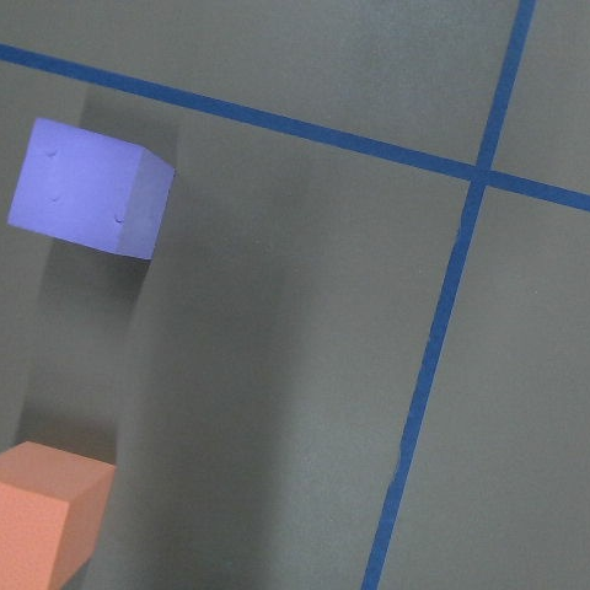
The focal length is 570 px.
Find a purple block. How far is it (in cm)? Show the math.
Position in the image: (91, 189)
Endpoints: (21, 170), (164, 209)
Apparent span = √((164 - 21)² + (209 - 170)²) = 148 px
True span ≈ 8.1 cm
Depth = focal length · true span / apparent span = 570 · 8.1 / 148 = 31.2 cm
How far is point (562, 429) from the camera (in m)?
0.36
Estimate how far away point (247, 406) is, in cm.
36.7
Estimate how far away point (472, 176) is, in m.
0.36
